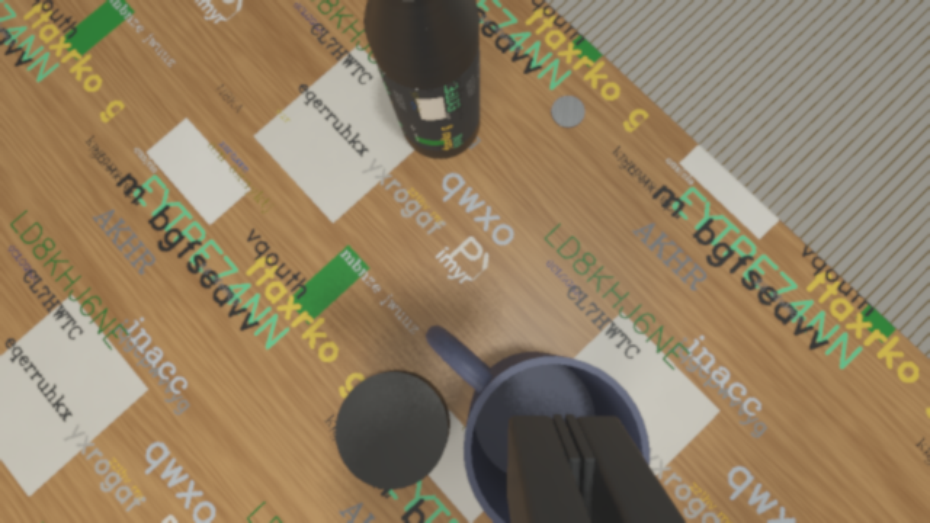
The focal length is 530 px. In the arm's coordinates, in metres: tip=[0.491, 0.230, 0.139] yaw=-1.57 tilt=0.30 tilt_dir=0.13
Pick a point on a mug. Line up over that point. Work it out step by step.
Mug: pixel (526, 398)
Where the gripper would land: (517, 391)
Error right in the picture ≈ 0.005 m
Error up in the picture ≈ -0.004 m
Picture right, in the arm's axes = (cos(yaw), sin(yaw)) = (cos(-1.57), sin(-1.57)) = (0.001, -1.000)
Picture up, in the arm's axes = (-sin(yaw), cos(yaw)) = (1.000, 0.001)
Move = error right × picture right + error up × picture up = 0.005 × (0.001, -1.000) + (-0.004) × (1.000, 0.001) = (-0.004, -0.005) m
New position = tip + move = (0.491, 0.230) + (-0.004, -0.005) = (0.487, 0.225) m
Length of the move = √((-0.004)² + (-0.005)²) = 0.006 m
Lined up already (within 0.02 m)? 0.006 < 0.02, so yes
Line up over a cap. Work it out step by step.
Cap: pixel (393, 429)
Where the gripper would land: (517, 391)
Error right in the picture ≈ -0.068 m
Error up in the picture ≈ -0.019 m
Picture right, in the arm's axes = (cos(yaw), sin(yaw)) = (cos(-1.57), sin(-1.57)) = (0.001, -1.000)
Picture up, in the arm's axes = (-sin(yaw), cos(yaw)) = (1.000, 0.001)
Move = error right × picture right + error up × picture up = -0.068 × (0.001, -1.000) + (-0.019) × (1.000, 0.001) = (-0.019, 0.068) m
New position = tip + move = (0.491, 0.230) + (-0.019, 0.068) = (0.472, 0.298) m
Length of the move = √((-0.019)² + 0.068²) = 0.071 m
Lined up already (within 0.02 m)? 0.071 ≥ 0.02, so no
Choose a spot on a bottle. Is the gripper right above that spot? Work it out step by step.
Bottle: pixel (429, 70)
Where the gripper would land: (517, 391)
Error right in the picture ≈ -0.042 m
Error up in the picture ≈ 0.138 m
Picture right, in the arm's axes = (cos(yaw), sin(yaw)) = (cos(-1.57), sin(-1.57)) = (0.001, -1.000)
Picture up, in the arm's axes = (-sin(yaw), cos(yaw)) = (1.000, 0.001)
Move = error right × picture right + error up × picture up = -0.042 × (0.001, -1.000) + 0.138 × (1.000, 0.001) = (0.138, 0.042) m
New position = tip + move = (0.491, 0.230) + (0.138, 0.042) = (0.629, 0.272) m
Length of the move = √(0.138² + 0.042²) = 0.144 m
Lined up (within 0.02 m)? 0.144 ≥ 0.02, so no
